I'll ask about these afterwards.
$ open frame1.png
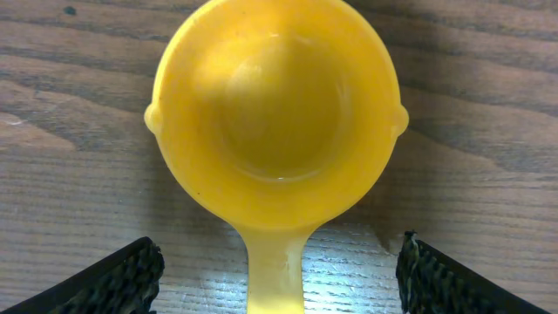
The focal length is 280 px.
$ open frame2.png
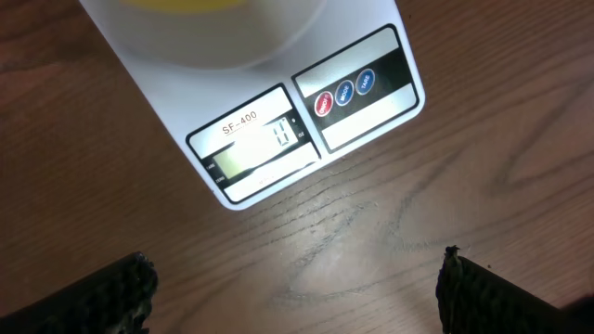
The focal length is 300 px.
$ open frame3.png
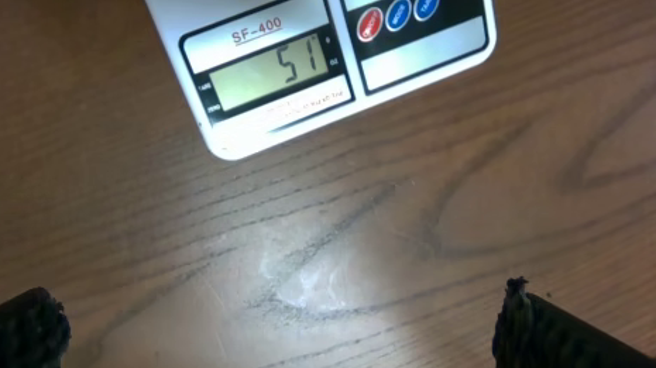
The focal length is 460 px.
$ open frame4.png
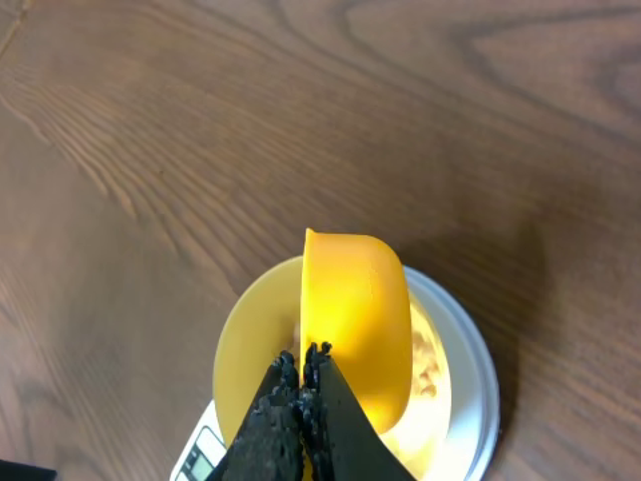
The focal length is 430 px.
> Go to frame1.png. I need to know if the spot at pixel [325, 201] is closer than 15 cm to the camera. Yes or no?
yes
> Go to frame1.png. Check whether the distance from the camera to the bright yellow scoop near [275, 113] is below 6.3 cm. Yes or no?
no
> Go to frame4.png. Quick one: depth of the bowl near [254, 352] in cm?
23.5 cm
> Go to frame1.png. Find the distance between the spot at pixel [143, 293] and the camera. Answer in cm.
8.9 cm
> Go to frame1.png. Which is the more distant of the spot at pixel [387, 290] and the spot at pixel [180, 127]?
the spot at pixel [387, 290]
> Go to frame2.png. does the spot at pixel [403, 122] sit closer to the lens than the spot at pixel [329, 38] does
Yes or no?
no
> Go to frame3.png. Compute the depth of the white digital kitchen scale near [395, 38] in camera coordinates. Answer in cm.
21.4 cm
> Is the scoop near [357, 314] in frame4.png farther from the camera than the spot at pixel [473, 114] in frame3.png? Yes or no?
no
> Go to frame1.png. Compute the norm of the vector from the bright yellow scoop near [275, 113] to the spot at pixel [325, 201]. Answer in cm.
3.7 cm
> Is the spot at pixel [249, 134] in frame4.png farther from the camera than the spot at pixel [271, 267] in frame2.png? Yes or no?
yes
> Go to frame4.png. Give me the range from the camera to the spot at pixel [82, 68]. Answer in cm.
53.4 cm
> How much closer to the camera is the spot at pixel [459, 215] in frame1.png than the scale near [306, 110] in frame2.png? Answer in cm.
7.9 cm
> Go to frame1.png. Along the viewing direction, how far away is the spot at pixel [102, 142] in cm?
10.9 cm
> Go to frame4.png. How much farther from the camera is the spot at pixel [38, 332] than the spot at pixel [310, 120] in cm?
8.9 cm
